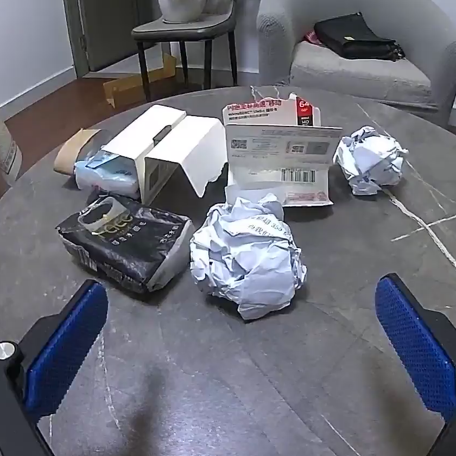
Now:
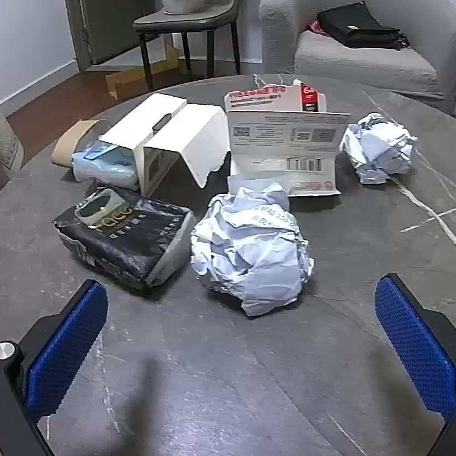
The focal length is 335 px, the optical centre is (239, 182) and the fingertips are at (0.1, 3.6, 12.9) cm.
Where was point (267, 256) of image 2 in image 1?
[262, 263]
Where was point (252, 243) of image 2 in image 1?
[248, 251]
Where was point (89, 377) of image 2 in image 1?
[90, 376]
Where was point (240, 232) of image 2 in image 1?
[237, 240]
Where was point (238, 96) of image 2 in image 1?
[236, 109]
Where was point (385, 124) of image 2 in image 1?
[377, 137]
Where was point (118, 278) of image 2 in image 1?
[119, 282]
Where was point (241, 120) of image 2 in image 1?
[239, 132]
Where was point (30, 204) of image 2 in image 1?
[32, 211]
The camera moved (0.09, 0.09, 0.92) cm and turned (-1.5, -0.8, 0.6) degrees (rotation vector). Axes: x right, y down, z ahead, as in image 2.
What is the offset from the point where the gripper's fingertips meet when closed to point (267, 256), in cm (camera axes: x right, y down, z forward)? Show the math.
In image 1: (262, 263)
Lens distortion: small
With the camera's turn undone = (262, 263) rotated by (1.5, 0.8, -0.6) degrees = (267, 254)
Disparity in y = 254 - 256 = -2 px, too small to triangulate
Depth by eye ≈ 14.7 cm
Right of the camera = (x - centre x) × depth / focal length = (267 - 239) × 14.7 / 335 = 1.2 cm
Down from the camera = (y - centre y) × depth / focal length = (256 - 182) × 14.7 / 335 = 3.2 cm
From the fingertips = (right, down, depth) - fingertips = (1.2, 3.2, 14.7) - (0.1, 3.6, 12.9) = (1.1, -0.4, 1.8) cm
Between the fingers? no
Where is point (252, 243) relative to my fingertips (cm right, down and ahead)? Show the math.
In image 1: (248, 251)
Lens distortion: small
With the camera's turn undone = (248, 251) rotated by (1.5, 0.8, -0.6) degrees = (253, 242)
Disparity in x = 253 - 252 = 1 px, too small to triangulate
Depth by eye ≈ 14.7 cm
Right of the camera = (x - centre x) × depth / focal length = (252 - 239) × 14.7 / 335 = 0.6 cm
Down from the camera = (y - centre y) × depth / focal length = (243 - 182) × 14.7 / 335 = 2.7 cm
From the fingertips = (right, down, depth) - fingertips = (0.6, 2.7, 14.7) - (0.1, 3.6, 12.9) = (0.5, -0.9, 1.8) cm
Between the fingers? no
